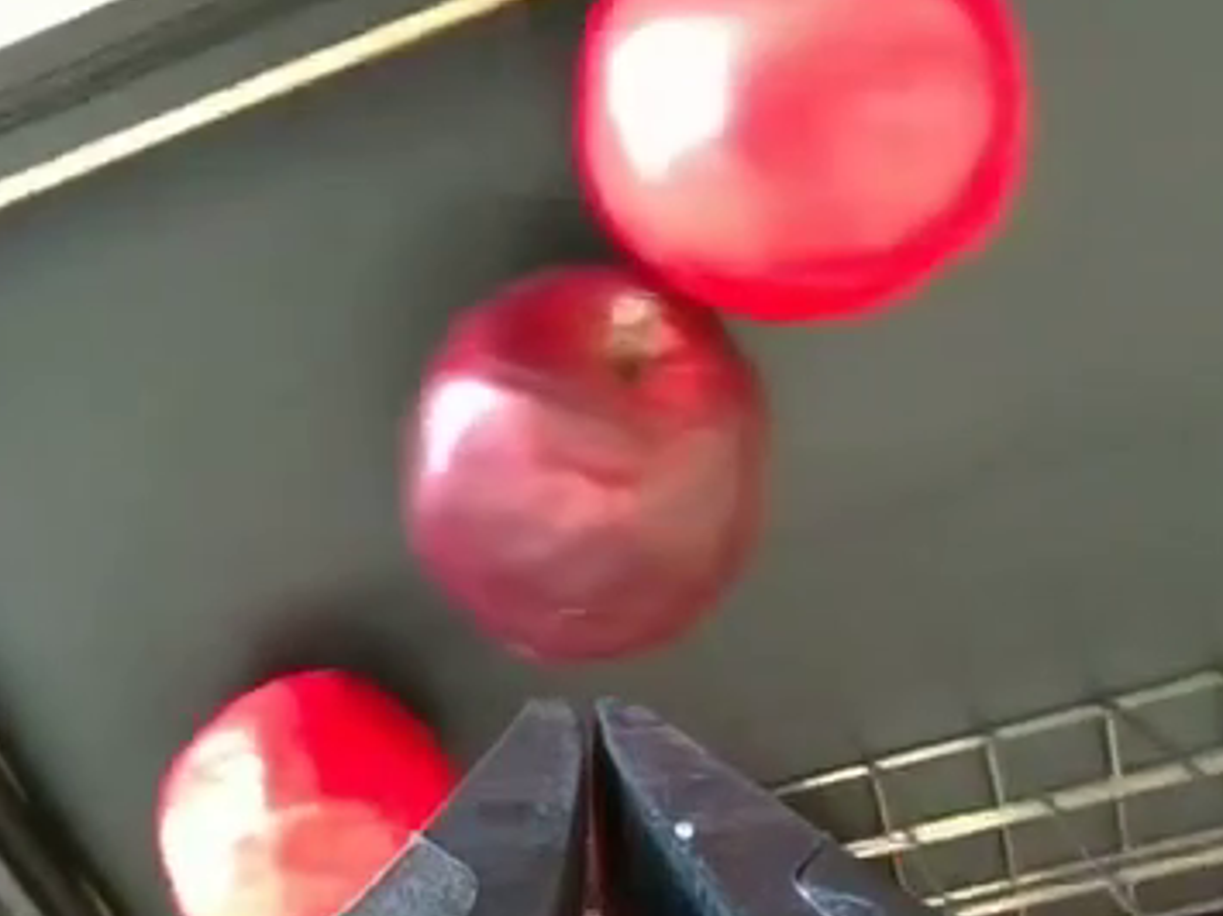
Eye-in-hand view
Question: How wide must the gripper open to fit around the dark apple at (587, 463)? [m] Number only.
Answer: 0.060

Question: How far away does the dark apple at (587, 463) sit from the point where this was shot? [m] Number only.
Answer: 0.178

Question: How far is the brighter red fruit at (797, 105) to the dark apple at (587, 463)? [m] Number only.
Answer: 0.060

